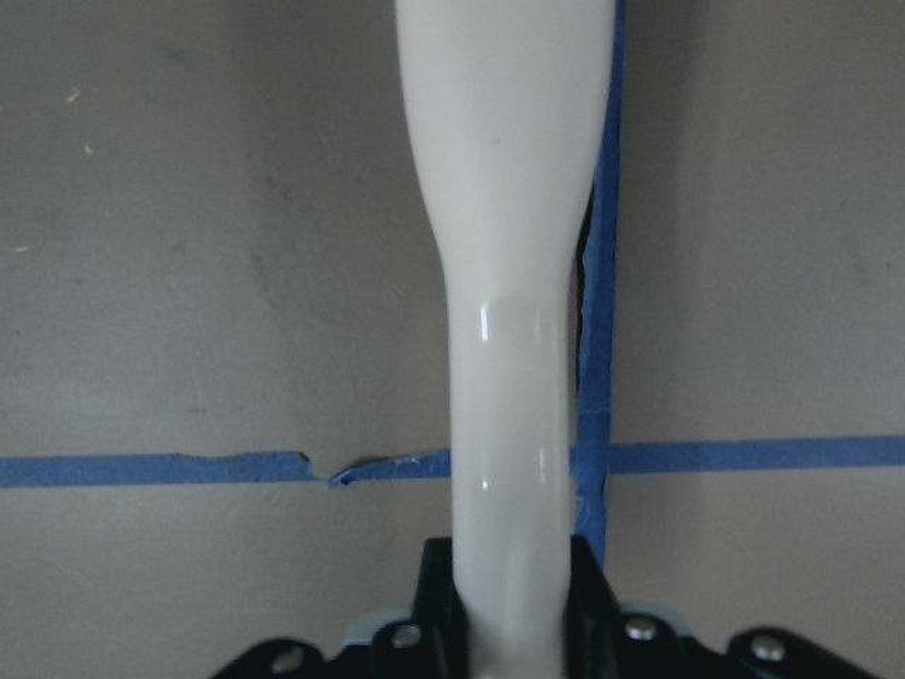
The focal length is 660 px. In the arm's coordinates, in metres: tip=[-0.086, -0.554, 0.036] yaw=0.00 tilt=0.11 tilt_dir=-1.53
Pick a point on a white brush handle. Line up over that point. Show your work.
White brush handle: at (504, 77)
Where the gripper would land: (495, 506)
Gap right in the image ~ -0.001 m
Gap up in the image ~ 0.111 m
Image right, in the arm's axes = (cos(yaw), sin(yaw)) = (cos(0.00), sin(0.00)) = (1.000, 0.000)
Image up, in the arm's axes = (-sin(yaw), cos(yaw)) = (0.000, 1.000)
Move = gap right * image right + gap up * image up = -0.001 * (1.000, 0.000) + 0.111 * (0.000, 1.000) = (-0.001, 0.111) m
Goal = tip + move = (-0.086, -0.554) + (-0.001, 0.111) = (-0.087, -0.443) m
Length of the move = sqrt((-0.001)**2 + 0.111**2) = 0.111 m
Lined up before the move (within 0.02 m)? 0.111 >= 0.02, so no
